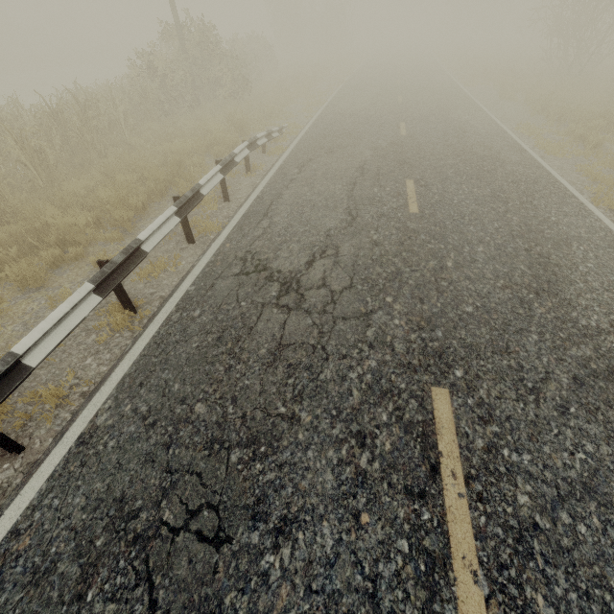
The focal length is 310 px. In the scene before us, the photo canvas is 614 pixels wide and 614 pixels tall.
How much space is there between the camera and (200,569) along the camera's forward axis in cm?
222

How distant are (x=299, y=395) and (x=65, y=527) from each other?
219 cm

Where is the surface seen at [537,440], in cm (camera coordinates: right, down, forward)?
(209, 122, 279)

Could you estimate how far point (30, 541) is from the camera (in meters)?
2.44

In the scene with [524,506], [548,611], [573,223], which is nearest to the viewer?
[548,611]

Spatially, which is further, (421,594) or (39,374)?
(39,374)

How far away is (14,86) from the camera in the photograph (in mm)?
31250

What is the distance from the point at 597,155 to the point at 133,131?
15449 millimetres

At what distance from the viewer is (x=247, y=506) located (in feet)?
8.20

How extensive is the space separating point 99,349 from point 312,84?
75.5 ft

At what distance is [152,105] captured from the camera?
1260 cm

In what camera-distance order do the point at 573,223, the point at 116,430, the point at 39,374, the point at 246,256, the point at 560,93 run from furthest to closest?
the point at 560,93 → the point at 573,223 → the point at 246,256 → the point at 39,374 → the point at 116,430

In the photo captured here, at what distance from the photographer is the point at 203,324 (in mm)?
4137

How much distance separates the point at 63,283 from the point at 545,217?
8948mm

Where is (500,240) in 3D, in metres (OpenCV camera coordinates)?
(3.35, -1.15, 5.32)

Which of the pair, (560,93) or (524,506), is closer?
(524,506)

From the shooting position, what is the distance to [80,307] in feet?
11.5

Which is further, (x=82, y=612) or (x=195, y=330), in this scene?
(x=195, y=330)

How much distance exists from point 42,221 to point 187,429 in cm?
600

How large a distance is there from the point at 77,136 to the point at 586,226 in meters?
13.3

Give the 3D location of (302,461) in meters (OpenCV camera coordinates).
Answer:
(-0.04, 1.38, 2.73)

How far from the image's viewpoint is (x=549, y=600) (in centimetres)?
202

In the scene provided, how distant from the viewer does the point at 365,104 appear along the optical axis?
14.6 meters
